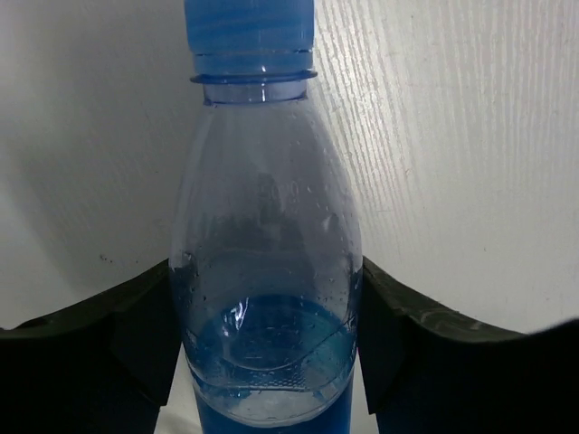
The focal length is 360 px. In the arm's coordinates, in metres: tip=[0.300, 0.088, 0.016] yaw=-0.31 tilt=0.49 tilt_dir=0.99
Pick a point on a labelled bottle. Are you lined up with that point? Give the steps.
Labelled bottle: pixel (266, 257)
Where the gripper would land: (269, 260)
Error right in the image ≈ -0.004 m
Error up in the image ≈ 0.016 m
Image right, in the arm's axes = (cos(yaw), sin(yaw)) = (cos(-0.31), sin(-0.31)) = (0.952, -0.305)
Image up, in the arm's axes = (-sin(yaw), cos(yaw)) = (0.305, 0.952)
Move = error right × image right + error up × image up = -0.004 × (0.952, -0.305) + 0.016 × (0.305, 0.952) = (0.001, 0.016) m
Goal = tip + move = (0.300, 0.088) + (0.001, 0.016) = (0.301, 0.104) m
Distance to move = √(0.001² + 0.016²) = 0.016 m
Lined up (within 0.02 m)? 0.016 < 0.02, so yes
